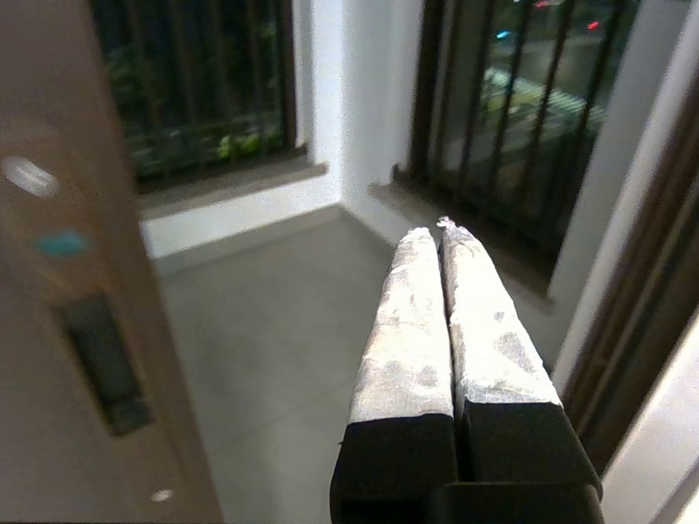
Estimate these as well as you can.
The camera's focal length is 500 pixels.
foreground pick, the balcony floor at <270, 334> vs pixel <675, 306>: pixel <675, 306>
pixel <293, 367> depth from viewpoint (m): 1.68
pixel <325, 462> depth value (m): 1.40
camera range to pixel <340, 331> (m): 1.83
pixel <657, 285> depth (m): 0.54
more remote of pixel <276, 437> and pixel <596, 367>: pixel <276, 437>
